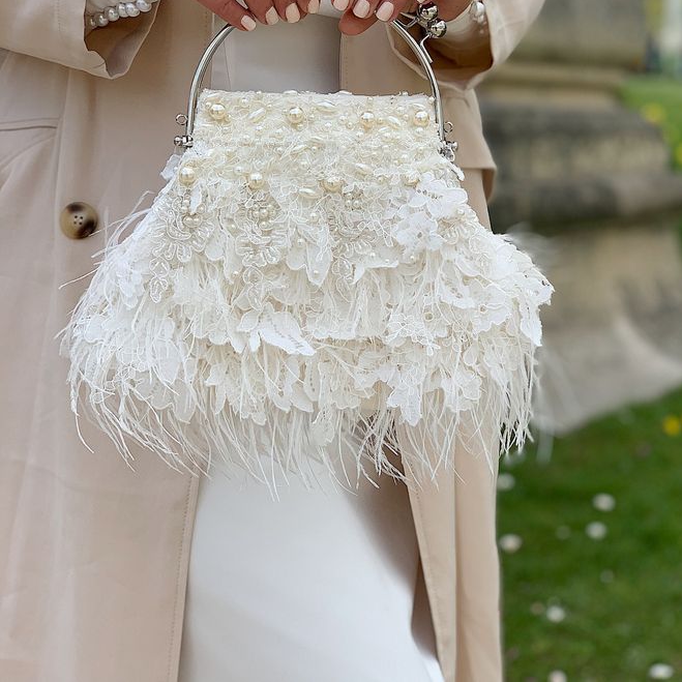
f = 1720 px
The Euclidean distance from the beaded clutch bag at (x=310, y=294) to the handbag top handle at (x=403, y=27) measures 18.9 centimetres.
Looking through the camera, the beaded clutch bag at (x=310, y=294) is about 105.1 centimetres away.
